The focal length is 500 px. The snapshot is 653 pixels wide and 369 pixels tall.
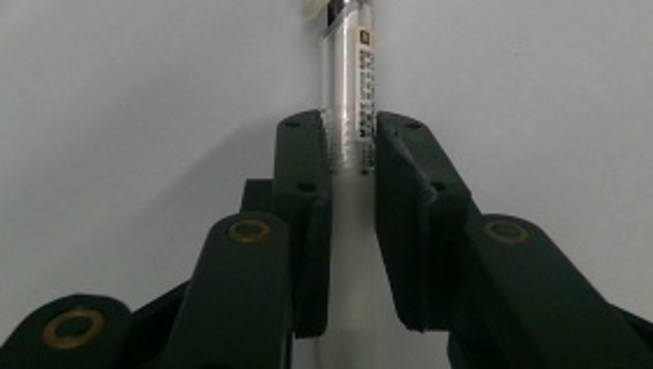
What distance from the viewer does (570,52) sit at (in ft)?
0.396

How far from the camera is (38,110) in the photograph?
10.5 cm

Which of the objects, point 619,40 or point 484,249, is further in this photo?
point 619,40

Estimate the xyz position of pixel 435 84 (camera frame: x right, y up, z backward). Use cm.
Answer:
(2.5, 2.3, -11.6)

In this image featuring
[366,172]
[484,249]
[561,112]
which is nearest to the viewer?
[484,249]

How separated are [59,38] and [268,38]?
0.150ft

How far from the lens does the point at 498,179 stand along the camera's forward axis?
11.7 cm

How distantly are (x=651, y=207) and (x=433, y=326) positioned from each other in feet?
0.240

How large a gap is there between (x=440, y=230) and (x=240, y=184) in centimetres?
4.9

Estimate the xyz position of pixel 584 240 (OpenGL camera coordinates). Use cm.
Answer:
(6.0, -1.3, -11.9)

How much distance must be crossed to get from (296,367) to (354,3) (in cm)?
6.9

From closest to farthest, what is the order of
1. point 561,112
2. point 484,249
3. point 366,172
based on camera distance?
point 484,249 < point 366,172 < point 561,112

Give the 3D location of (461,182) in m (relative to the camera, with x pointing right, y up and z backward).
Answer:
(0.021, 0.000, -0.078)

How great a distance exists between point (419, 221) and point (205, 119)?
55mm

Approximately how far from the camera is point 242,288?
0.202 feet

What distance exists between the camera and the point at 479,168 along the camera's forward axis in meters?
0.116

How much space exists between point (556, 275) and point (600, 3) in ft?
0.288

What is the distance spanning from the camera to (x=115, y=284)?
10.6 cm

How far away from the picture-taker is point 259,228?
0.073 meters

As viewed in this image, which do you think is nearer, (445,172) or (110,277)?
(445,172)

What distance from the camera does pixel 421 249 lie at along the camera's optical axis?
78 mm

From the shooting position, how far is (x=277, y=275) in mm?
64
